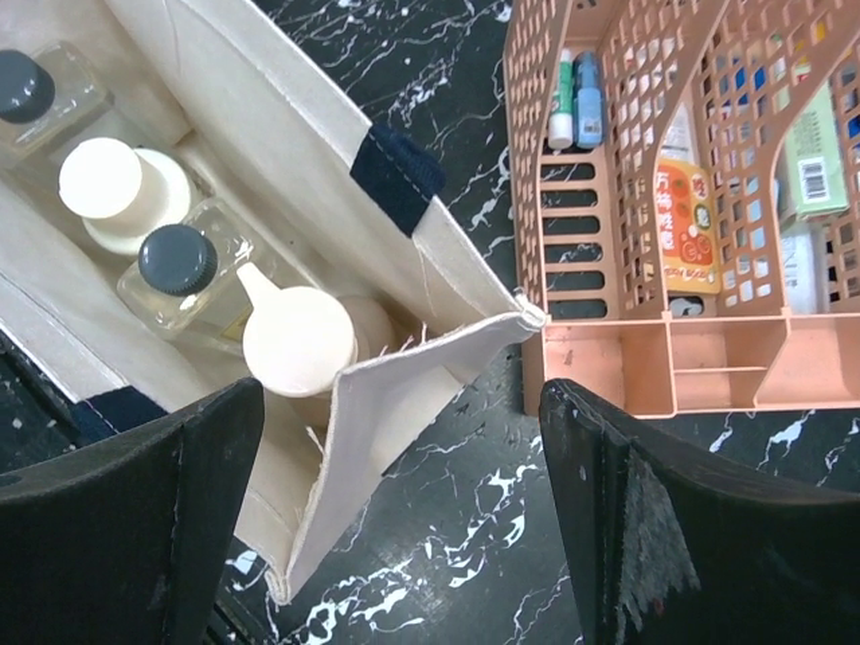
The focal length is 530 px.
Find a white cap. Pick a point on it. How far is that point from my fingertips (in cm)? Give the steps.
Where the fingertips would meet: at (402, 387), depth: about 14.9 cm
White cap: at (126, 191), depth: about 28.9 cm
Forward = object depth - fingertip depth = 28.9 - 14.9 = 14.0 cm
Right of the fingertips: about -16.0 cm
Down from the fingertips: about -9.2 cm
Straight-line distance = sqrt(forward^2 + right^2 + down^2) = sqrt(14.0^2 + (-16.0)^2 + (-9.2)^2) = 23.2 cm
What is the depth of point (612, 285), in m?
0.43
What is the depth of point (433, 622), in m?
0.41
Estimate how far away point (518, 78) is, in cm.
41.2
